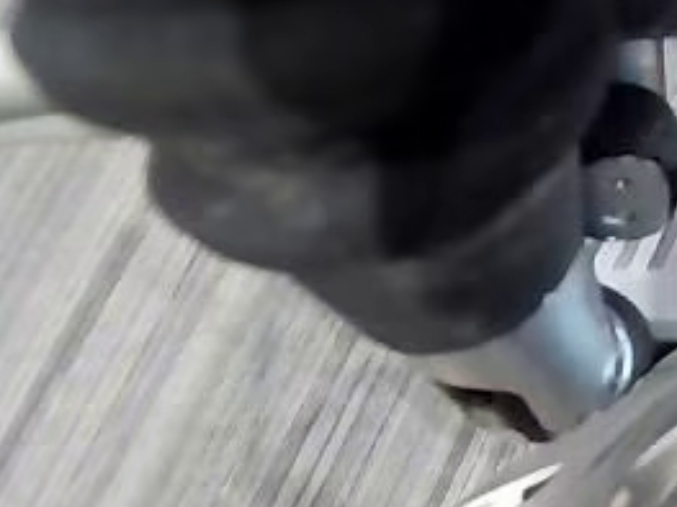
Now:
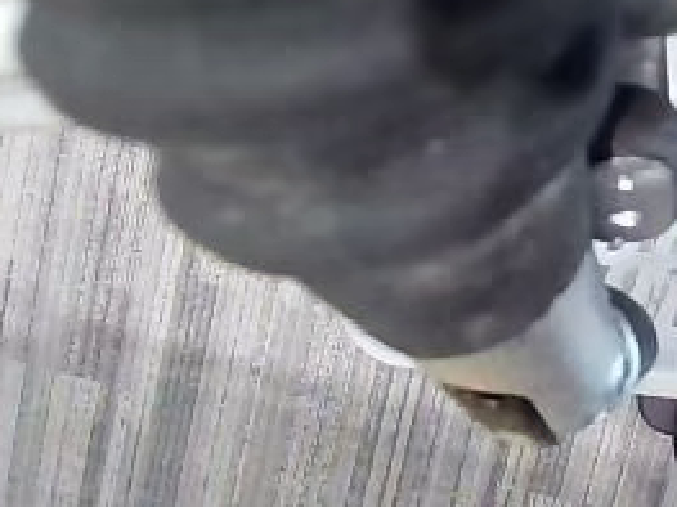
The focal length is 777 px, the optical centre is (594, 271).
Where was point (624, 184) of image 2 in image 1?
moved
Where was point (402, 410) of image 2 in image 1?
out of view
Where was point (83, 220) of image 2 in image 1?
out of view
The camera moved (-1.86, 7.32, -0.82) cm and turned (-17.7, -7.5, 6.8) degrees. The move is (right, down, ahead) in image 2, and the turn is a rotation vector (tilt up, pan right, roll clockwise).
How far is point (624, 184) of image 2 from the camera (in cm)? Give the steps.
In image 1: it moved, so can't triangulate
Depth by eye ≈ 9.8 cm
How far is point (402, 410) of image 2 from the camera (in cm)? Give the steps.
In image 1: out of view, so can't triangulate
Depth by eye ≈ 72.1 cm
